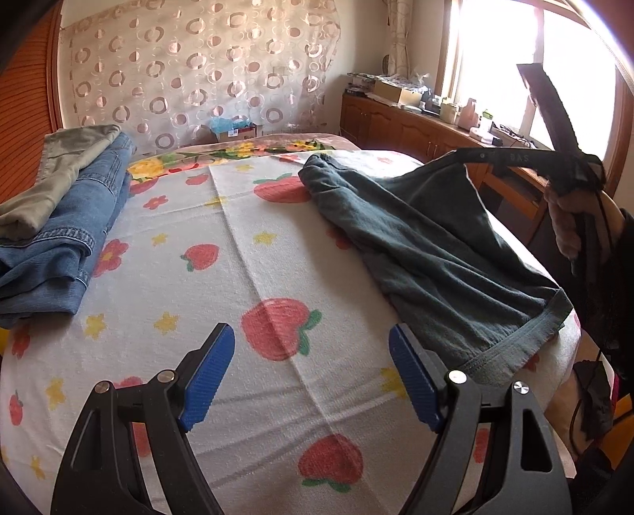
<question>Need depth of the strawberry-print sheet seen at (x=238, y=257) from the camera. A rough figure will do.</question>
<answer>8 inches</answer>
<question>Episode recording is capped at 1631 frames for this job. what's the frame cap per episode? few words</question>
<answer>1631 frames</answer>
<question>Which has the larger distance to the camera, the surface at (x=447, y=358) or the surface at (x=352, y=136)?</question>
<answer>The surface at (x=352, y=136)</answer>
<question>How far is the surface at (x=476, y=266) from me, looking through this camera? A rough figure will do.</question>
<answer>8 inches</answer>
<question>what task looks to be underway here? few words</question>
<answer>folding clothes on a bed</answer>
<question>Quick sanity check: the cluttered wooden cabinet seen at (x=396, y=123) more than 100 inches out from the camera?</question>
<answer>No</answer>
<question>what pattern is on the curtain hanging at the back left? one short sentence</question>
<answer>It has rows of rings and dots.</answer>
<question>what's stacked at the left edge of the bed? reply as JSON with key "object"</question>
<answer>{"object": "stack of folded clothes"}</answer>
